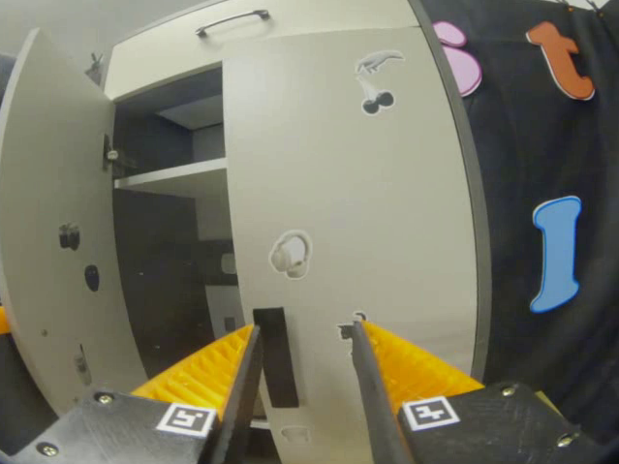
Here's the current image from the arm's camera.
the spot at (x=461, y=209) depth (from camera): 30 cm.
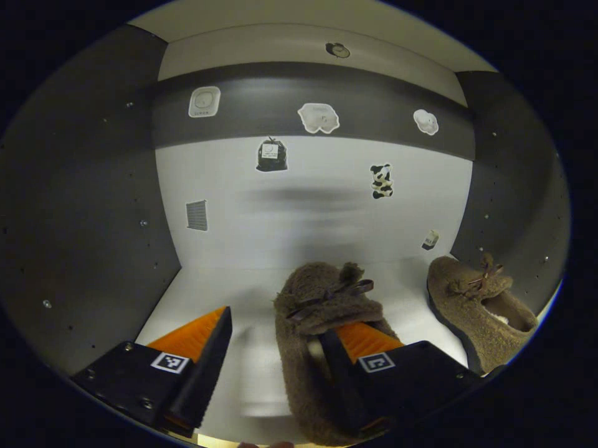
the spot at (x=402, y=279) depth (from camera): 24 cm.
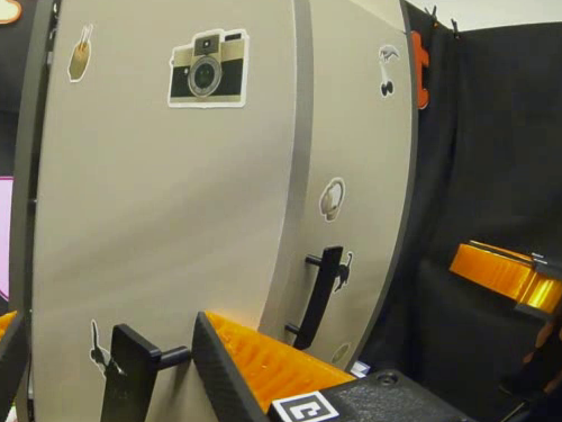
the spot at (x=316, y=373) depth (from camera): 11 cm.
